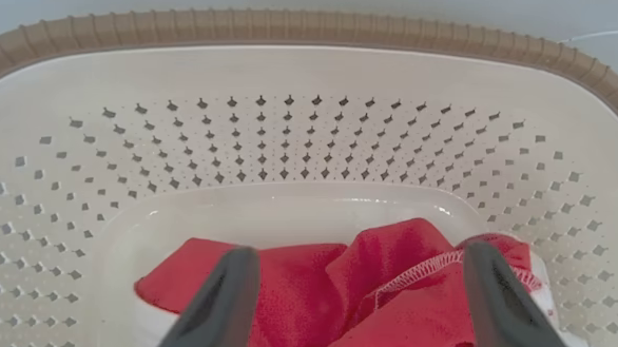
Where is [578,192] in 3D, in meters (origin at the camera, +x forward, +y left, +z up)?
(0.203, -0.112, -0.008)

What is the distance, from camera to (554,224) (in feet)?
0.709

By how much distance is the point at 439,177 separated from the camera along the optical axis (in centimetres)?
26.5

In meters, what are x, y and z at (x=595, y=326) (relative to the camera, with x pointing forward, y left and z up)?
(0.197, -0.117, -0.063)

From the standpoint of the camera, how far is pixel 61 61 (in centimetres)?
19.1

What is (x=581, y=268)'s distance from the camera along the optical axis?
0.204 meters

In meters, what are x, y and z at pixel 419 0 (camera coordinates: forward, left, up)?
(0.198, -0.043, 0.068)

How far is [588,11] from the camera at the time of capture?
0.652ft

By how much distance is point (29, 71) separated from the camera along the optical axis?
189 millimetres

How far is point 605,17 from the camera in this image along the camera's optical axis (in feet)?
0.665

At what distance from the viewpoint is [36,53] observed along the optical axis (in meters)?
0.192

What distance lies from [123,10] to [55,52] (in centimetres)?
3.5

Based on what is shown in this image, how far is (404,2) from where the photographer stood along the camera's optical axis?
20.0 centimetres
